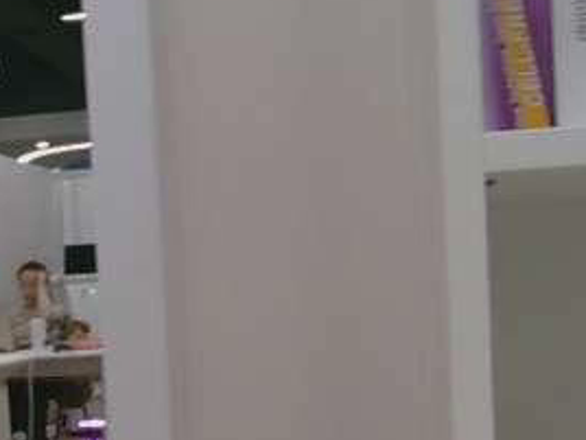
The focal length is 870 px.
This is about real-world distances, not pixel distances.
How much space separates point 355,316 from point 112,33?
0.284 meters

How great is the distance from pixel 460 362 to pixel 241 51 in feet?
1.171

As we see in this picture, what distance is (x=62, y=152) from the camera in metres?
6.426

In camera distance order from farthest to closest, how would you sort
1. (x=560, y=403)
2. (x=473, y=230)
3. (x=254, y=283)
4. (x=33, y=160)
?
(x=33, y=160), (x=254, y=283), (x=560, y=403), (x=473, y=230)

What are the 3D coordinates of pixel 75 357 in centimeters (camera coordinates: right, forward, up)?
(-100.0, 383.3, -62.6)

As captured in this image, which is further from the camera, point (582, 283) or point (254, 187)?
point (254, 187)

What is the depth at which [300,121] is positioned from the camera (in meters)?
0.668

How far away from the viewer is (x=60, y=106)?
21.350ft

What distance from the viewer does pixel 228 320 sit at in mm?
667

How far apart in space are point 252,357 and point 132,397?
0.099 metres

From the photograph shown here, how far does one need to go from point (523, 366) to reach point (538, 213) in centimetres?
10.9

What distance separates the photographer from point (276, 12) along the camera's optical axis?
0.674 m

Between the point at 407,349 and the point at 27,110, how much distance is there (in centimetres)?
629.4

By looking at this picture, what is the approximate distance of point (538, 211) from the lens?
2.069 feet

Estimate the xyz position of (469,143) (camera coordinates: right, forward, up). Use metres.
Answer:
(0.078, 0.404, 0.033)

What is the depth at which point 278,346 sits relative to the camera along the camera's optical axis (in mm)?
662

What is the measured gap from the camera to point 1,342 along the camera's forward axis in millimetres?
4010

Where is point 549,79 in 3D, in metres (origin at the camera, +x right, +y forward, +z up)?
(0.128, 0.462, 0.069)

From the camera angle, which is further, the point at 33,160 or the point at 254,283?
the point at 33,160

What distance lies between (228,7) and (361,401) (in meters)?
0.316

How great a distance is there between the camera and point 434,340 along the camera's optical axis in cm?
65.0

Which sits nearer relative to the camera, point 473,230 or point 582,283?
point 473,230

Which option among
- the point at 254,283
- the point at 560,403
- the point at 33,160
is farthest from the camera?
the point at 33,160
